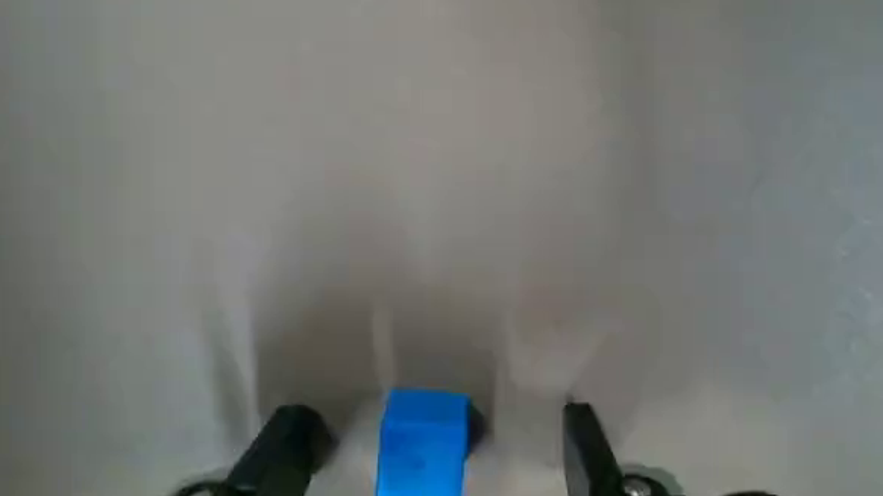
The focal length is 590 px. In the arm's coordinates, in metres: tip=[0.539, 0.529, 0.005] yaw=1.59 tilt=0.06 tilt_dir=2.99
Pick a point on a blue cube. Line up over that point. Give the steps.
Blue cube: pixel (424, 449)
Spot straight below the gripper: (440, 419)
Error right in the picture ≈ -0.002 m
Error up in the picture ≈ 0.003 m
Picture right, in the arm's axes = (cos(yaw), sin(yaw)) = (cos(1.59), sin(1.59)) = (-0.019, 1.000)
Picture up, in the arm's axes = (-sin(yaw), cos(yaw)) = (-1.000, -0.019)
Move = error right × picture right + error up × picture up = -0.002 × (-0.019, 1.000) + 0.003 × (-1.000, -0.019) = (-0.003, -0.002) m
New position = tip + move = (0.539, 0.529) + (-0.003, -0.002) = (0.536, 0.527) m
Length of the move = √((-0.003)² + (-0.002)²) = 0.004 m
Lined up before moving (within 0.02 m)? 0.004 < 0.02, so yes
